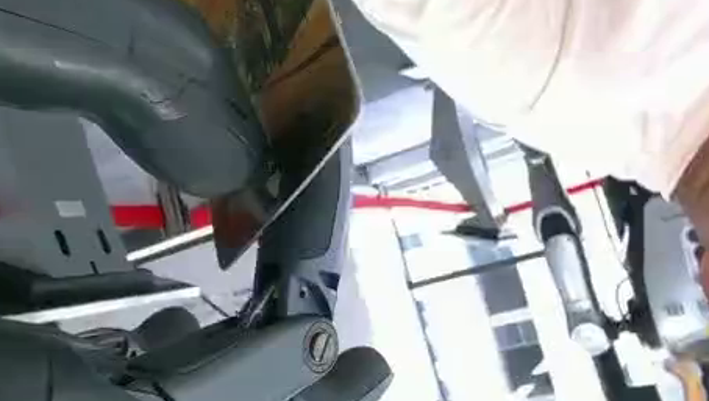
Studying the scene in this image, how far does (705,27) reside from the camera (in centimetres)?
64.4

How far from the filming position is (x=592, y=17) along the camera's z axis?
0.62 metres

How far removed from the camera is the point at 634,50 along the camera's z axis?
0.63m

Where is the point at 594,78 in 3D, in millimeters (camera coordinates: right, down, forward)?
(207, -108, 634)

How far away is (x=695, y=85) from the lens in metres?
0.65

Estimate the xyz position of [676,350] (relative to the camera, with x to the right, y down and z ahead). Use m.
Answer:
(0.730, 0.346, 1.677)

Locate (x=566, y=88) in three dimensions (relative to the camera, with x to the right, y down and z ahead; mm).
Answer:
(185, -100, 638)

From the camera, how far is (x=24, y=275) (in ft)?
3.30

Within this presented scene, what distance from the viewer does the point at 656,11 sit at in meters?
0.62

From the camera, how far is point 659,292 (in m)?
1.69

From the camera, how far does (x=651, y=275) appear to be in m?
1.70

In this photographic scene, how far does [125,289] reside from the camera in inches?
44.77
